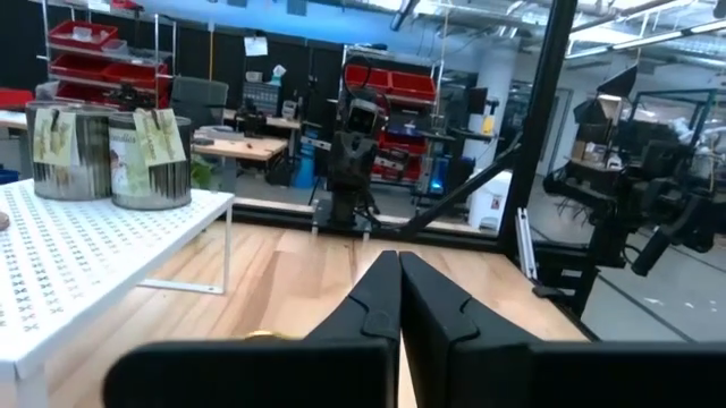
The point at (151, 39) is at a depth of 439.0cm.
Relative to the camera, the point at (157, 85) sits at a depth of 443.0cm.
Of the point at (60, 285) and the point at (518, 149), the one farther from the camera is the point at (518, 149).
The point at (670, 95) lies at roughly 425.5cm from the camera.
Taking depth into account, the point at (250, 260) and the point at (518, 149) are 56.8cm apart.
The distance from the camera to the point at (250, 260) comes out to 60.4cm.
From the viewpoint of this photo, the point at (567, 279) is 81.6cm away.
